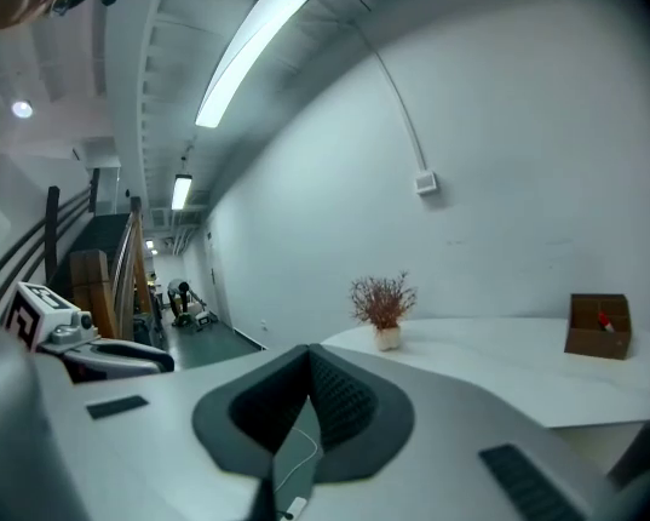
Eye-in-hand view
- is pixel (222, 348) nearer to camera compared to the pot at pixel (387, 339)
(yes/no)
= No
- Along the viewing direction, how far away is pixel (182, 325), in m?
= 3.244
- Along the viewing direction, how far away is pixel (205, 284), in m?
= 4.008
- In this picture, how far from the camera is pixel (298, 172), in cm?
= 124.0
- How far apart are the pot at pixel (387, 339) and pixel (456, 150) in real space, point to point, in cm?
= 78.8
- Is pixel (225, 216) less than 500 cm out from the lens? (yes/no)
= Yes
